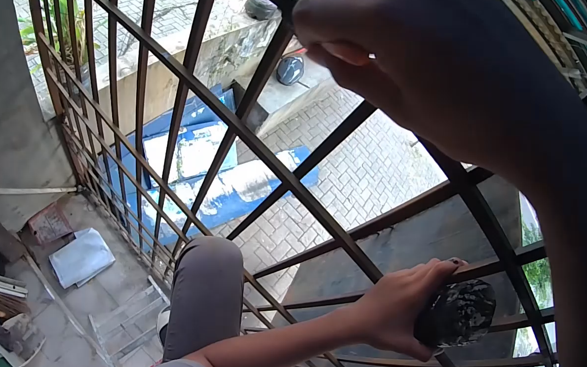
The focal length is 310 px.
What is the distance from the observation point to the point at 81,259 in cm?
146.7

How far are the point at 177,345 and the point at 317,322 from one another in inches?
10.69

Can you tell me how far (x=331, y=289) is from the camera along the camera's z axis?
1.710m

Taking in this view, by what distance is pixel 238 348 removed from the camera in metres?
0.382

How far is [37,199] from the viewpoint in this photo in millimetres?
1321

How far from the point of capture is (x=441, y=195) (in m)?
0.274

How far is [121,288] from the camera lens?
1.577m

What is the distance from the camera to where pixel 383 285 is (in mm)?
372

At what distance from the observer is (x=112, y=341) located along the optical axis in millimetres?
1419

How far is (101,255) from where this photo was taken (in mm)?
1515

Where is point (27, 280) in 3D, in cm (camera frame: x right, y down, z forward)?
(-149.8, 55.3, 117.1)

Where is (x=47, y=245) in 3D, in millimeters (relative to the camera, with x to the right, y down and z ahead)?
(-1495, 374, 1392)

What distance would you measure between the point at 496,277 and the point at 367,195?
9.688ft

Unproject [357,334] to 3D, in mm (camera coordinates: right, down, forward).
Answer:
(89, 190, 352)
